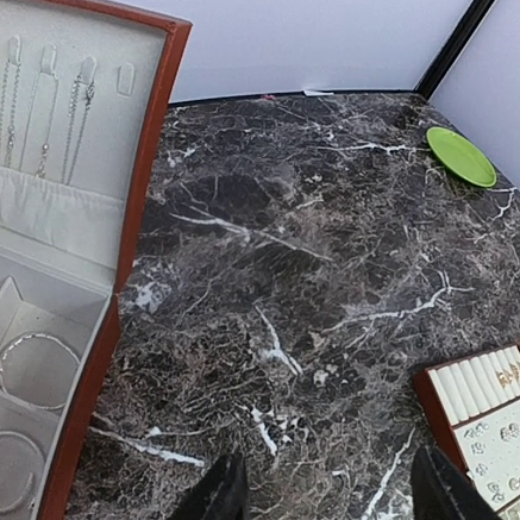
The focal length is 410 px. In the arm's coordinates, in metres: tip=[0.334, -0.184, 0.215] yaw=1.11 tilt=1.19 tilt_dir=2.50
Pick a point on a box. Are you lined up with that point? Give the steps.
Box: pixel (63, 76)
Spot straight below the gripper: (211, 516)
Error right in the image ≈ -0.147 m
Error up in the image ≈ 0.172 m
Image right, in the arm's axes = (cos(yaw), sin(yaw)) = (cos(1.11), sin(1.11)) = (0.445, 0.896)
Image up, in the arm's axes = (-sin(yaw), cos(yaw)) = (-0.896, 0.445)
Move = error right × image right + error up × image up = -0.147 × (0.445, 0.896) + 0.172 × (-0.896, 0.445) = (-0.220, -0.055) m
Target = tip + move = (0.334, -0.184) + (-0.220, -0.055) = (0.114, -0.239) m
Length of the move = √((-0.220)² + (-0.055)²) = 0.227 m
Lined up (within 0.02 m)? 0.227 ≥ 0.02, so no
